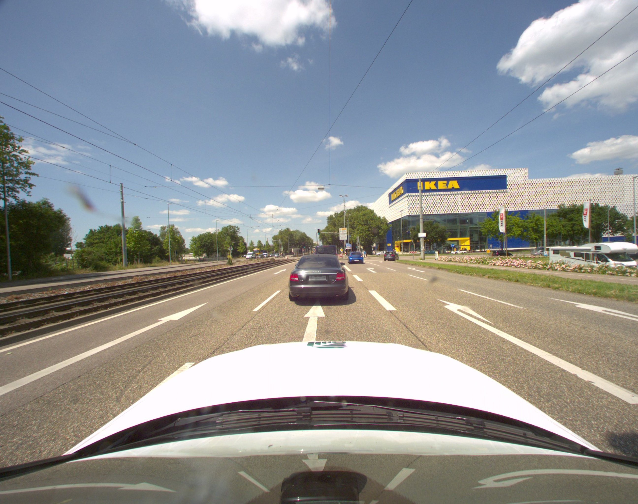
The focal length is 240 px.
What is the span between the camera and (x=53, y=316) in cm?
693

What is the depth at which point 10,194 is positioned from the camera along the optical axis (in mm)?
19582

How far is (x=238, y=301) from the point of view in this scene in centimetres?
750

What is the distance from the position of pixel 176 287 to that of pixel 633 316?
1641cm

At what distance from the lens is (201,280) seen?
15821 mm

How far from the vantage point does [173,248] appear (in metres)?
51.0

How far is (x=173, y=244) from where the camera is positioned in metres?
51.0

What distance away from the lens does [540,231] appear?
79404mm

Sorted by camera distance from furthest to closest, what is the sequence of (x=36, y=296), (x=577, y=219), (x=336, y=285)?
(x=577, y=219), (x=36, y=296), (x=336, y=285)

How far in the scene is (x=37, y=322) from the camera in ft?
18.8

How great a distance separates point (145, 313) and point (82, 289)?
32.0 ft

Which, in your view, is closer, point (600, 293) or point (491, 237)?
point (600, 293)

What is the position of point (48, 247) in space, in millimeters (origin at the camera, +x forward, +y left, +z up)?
(23828, 27400, 283)

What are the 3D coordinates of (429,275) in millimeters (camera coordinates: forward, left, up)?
(13879, -6145, -1456)

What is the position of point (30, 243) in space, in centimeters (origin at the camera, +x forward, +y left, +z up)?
(2204, 2702, 61)

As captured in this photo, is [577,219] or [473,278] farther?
[577,219]

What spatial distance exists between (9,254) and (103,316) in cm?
2585

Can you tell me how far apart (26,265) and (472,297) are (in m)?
34.9

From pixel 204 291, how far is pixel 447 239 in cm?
8400

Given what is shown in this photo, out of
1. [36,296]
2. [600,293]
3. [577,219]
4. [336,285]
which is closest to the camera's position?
[336,285]

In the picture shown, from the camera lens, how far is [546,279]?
31.7 feet

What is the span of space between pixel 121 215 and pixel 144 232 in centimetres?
499

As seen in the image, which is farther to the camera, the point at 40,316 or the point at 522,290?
the point at 522,290
